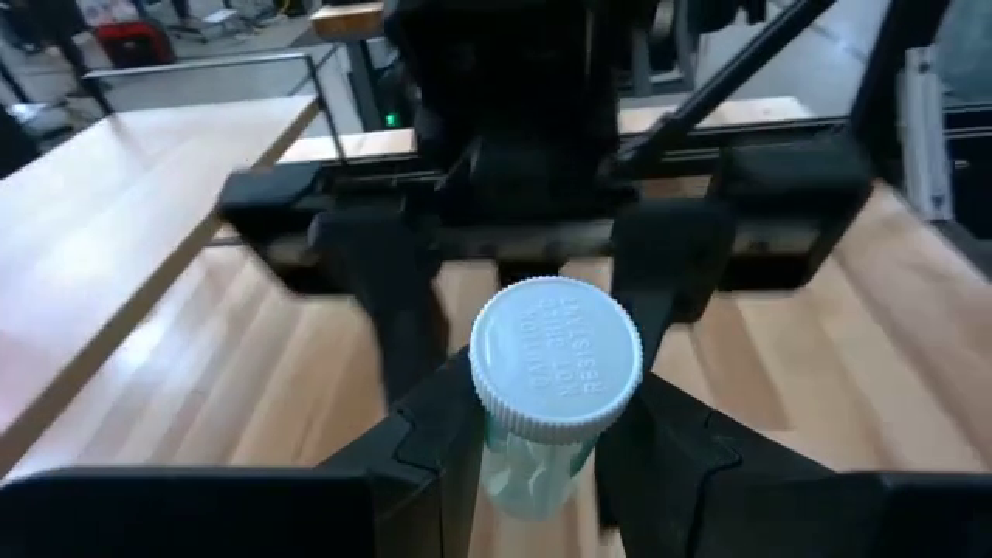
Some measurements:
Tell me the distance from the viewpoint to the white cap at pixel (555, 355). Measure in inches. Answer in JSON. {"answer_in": 3.0}
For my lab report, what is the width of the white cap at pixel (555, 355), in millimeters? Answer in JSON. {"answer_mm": 27}
